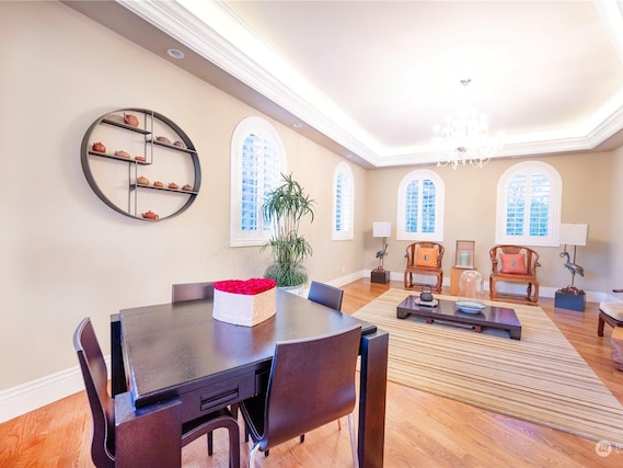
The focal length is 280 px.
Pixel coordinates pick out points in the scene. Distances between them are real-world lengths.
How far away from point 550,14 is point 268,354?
10.9 ft

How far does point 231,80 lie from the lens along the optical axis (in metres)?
2.90

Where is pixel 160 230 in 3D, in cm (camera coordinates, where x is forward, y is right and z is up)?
(266, -138, 3)

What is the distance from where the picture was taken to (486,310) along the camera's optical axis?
345cm

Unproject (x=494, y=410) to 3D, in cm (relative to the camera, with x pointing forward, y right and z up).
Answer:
(190, 129, -124)

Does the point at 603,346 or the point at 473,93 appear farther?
the point at 473,93

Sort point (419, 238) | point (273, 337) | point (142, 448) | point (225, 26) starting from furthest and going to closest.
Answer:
point (419, 238)
point (225, 26)
point (273, 337)
point (142, 448)

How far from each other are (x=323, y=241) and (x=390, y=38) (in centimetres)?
331

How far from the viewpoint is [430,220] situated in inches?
244

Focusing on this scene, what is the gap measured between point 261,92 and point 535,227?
552cm

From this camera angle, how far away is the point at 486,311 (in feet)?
11.2

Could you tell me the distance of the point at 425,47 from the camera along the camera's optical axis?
8.92ft

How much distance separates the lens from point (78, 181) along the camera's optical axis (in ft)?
7.08

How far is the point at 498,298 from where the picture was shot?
4.81 metres

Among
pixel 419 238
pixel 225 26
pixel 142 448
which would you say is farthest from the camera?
pixel 419 238

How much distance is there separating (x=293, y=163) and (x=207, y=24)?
2161mm

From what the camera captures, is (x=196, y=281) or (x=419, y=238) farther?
(x=419, y=238)

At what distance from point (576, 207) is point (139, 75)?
270 inches

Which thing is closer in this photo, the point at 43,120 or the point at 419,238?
the point at 43,120

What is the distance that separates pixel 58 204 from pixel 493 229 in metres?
6.52

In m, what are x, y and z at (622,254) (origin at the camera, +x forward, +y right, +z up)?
(4.13, 4.88, -0.33)

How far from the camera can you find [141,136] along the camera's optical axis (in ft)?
8.20

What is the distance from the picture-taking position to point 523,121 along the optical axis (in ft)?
14.3
